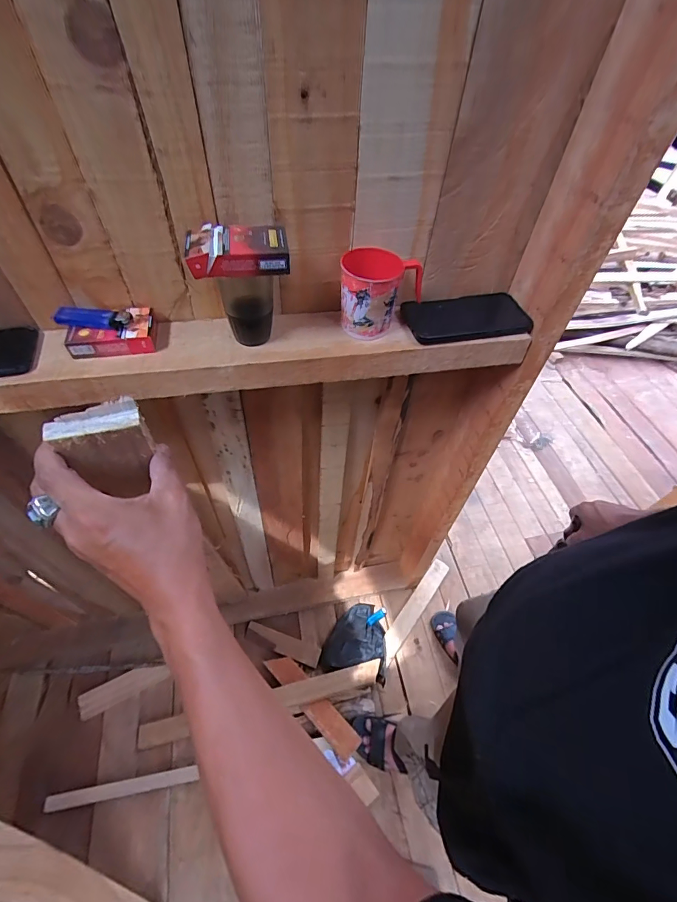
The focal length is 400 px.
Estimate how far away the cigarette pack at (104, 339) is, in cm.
46.0
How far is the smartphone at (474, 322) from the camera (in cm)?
52.2
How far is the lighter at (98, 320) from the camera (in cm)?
45.1
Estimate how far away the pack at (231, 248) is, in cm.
39.7
